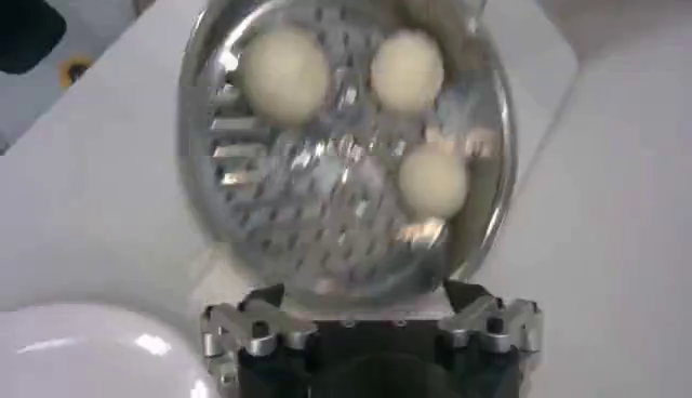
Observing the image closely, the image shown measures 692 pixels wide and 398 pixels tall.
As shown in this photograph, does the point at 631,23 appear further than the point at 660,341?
Yes

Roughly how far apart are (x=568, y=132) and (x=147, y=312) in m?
0.73

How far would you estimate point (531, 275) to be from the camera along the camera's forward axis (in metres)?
0.52

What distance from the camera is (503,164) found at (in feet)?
1.09

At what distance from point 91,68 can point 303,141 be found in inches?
10.39

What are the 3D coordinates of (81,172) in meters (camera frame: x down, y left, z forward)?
(-0.034, 0.287, 0.374)

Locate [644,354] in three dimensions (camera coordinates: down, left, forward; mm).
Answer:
(154, -305, 359)

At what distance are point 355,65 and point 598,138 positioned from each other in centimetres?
47.9

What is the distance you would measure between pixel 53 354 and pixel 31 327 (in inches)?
1.37

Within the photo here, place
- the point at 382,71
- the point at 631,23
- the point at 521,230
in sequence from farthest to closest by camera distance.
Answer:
the point at 631,23 → the point at 521,230 → the point at 382,71

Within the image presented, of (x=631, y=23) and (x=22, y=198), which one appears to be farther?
(x=631, y=23)

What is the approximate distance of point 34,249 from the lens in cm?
35.5

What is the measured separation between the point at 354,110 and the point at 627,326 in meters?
0.38

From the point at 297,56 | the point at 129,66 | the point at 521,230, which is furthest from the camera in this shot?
the point at 521,230

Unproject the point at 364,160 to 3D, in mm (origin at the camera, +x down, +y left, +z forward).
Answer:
(-43, -16, 347)

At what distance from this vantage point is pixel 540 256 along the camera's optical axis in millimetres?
528

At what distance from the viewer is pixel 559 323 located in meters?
0.44

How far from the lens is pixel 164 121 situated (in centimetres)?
41.0

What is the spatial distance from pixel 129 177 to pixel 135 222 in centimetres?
5.0

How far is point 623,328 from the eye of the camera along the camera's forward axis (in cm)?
38.8

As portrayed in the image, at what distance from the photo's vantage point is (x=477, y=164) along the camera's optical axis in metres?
0.36

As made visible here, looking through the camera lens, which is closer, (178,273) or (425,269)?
(425,269)

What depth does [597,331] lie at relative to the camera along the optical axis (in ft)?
1.33
